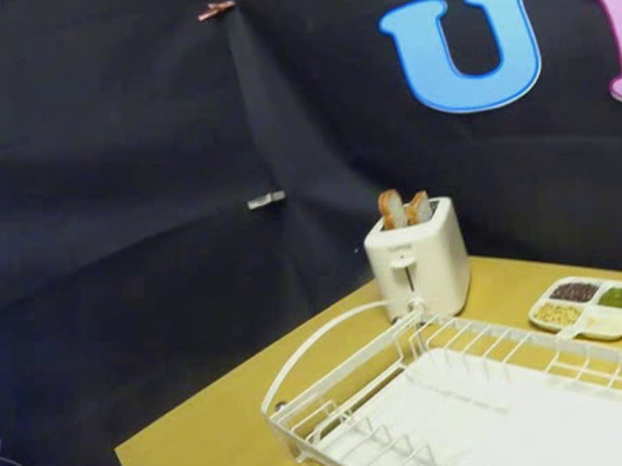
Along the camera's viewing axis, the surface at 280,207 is 118 centimeters out.
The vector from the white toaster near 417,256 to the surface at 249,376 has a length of 33 centimeters.
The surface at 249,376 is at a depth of 66 centimeters.
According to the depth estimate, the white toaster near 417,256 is 61 centimeters from the camera.
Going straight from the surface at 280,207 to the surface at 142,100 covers 49 centimeters.
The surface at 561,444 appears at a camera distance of 30 centimeters.
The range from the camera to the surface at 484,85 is 73 centimeters.
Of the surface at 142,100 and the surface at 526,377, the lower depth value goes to the surface at 526,377.
